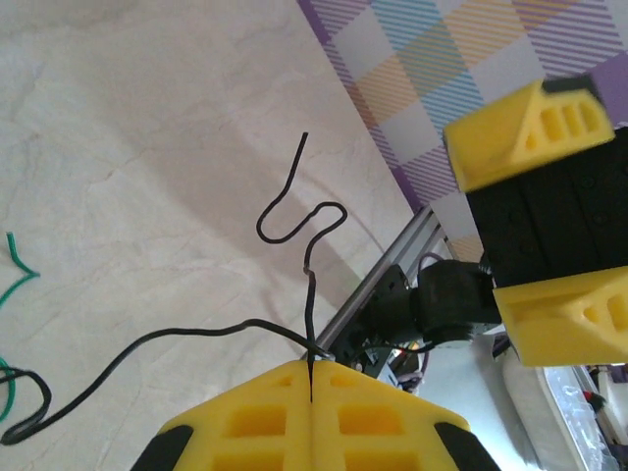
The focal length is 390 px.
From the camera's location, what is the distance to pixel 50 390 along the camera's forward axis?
0.238 m

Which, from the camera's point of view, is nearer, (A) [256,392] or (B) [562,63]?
(A) [256,392]

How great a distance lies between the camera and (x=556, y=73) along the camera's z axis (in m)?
0.551

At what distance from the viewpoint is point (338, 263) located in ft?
1.575

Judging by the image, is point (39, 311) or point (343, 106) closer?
point (39, 311)

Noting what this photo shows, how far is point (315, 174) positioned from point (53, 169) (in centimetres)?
30.2

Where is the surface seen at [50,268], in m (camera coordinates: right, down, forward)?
(-0.175, 0.021, 0.259)

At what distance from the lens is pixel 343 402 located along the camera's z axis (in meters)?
0.071

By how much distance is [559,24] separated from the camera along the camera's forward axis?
0.527 meters

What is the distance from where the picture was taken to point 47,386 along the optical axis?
9.37 inches

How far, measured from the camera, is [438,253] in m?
0.692

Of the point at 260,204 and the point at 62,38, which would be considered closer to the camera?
the point at 62,38

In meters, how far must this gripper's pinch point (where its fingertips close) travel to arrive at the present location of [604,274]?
0.101

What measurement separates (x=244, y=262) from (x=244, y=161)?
4.59 inches

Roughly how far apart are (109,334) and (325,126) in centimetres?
40.6

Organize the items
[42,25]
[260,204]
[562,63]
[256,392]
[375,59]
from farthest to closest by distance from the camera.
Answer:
[375,59]
[562,63]
[260,204]
[42,25]
[256,392]

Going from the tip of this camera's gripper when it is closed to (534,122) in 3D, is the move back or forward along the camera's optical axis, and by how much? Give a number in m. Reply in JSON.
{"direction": "forward", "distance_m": 0.024}

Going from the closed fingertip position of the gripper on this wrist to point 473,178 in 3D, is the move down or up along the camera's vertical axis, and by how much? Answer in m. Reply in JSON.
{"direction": "up", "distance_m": 0.053}

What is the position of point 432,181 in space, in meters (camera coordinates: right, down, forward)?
(0.229, -0.103, 0.711)

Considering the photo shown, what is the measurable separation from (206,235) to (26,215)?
138 mm

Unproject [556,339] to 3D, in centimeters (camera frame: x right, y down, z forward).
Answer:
(7.3, 3.0, 11.3)

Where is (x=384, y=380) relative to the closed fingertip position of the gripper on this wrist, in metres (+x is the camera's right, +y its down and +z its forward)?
(0.092, 0.141, 0.379)

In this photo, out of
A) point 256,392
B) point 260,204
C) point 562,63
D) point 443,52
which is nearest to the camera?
point 256,392

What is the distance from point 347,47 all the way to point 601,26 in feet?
1.214

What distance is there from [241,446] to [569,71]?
67.2 centimetres

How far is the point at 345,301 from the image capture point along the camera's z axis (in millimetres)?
471

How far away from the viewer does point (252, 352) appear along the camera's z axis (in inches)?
13.84
